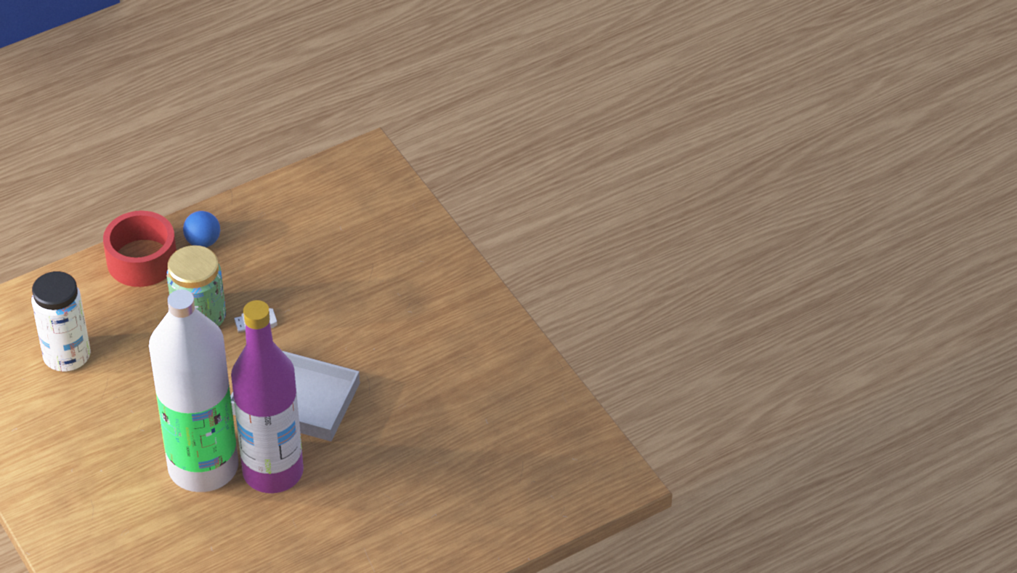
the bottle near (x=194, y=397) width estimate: 0.09m
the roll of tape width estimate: 0.09m
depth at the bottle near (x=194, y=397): 3.18m
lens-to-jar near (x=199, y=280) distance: 3.41m
